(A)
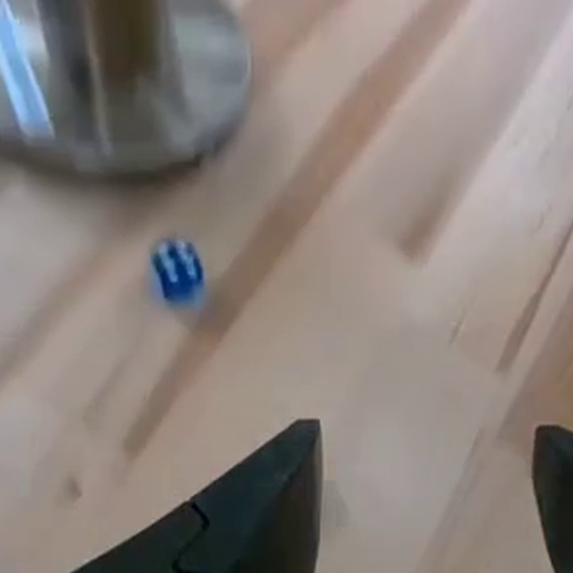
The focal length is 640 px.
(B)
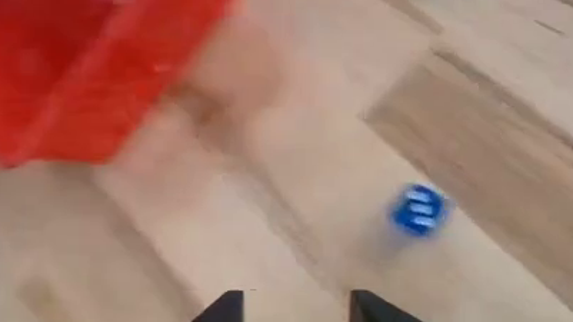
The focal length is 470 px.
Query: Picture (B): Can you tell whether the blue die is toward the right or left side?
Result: right
